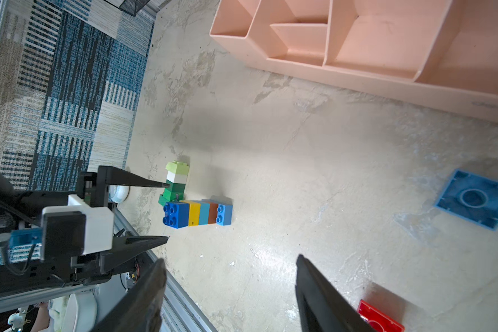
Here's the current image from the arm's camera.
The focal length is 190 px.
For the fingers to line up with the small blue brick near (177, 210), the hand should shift 8 centimeters to the left.
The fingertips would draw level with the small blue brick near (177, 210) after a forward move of 15 centimeters.
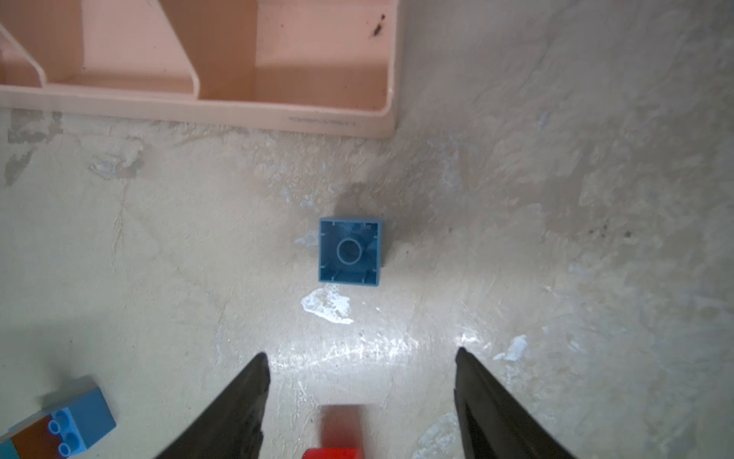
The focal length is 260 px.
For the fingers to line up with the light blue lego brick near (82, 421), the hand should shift 20 centimeters to the left.
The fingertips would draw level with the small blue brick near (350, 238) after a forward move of 6 centimeters.
